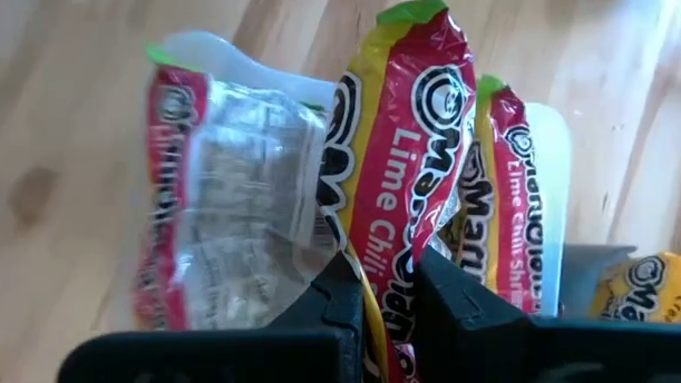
Q: Answer this for the image: the spot at pixel (201, 81) closer to the camera than the spot at pixel (399, 133)?
A. No
B. Yes
A: A
Q: Estimate the camera's range to the spot at pixel (46, 229).
A. 91.6 cm
B. 20.0 cm
C. 195.7 cm
D. 42.8 cm
A: B
Q: From this vantage point, how far off is the spot at pixel (574, 284)?
A. 19.8 cm
B. 35.5 cm
C. 11.1 cm
A: A
Q: Does the camera see the spot at pixel (397, 359) from a shorter distance than the spot at pixel (65, 16)?
A. No
B. Yes
A: B
